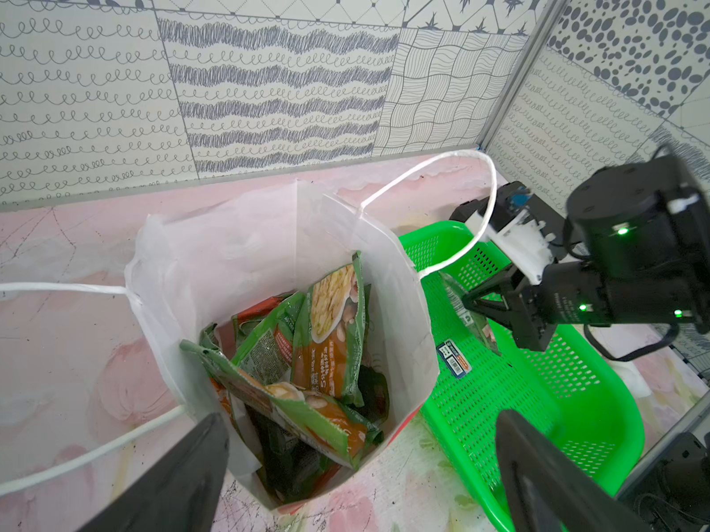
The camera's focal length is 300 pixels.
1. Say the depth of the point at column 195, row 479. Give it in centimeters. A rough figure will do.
8 cm
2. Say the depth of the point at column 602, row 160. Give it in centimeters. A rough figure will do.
66 cm
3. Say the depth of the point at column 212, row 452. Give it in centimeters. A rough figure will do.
9 cm
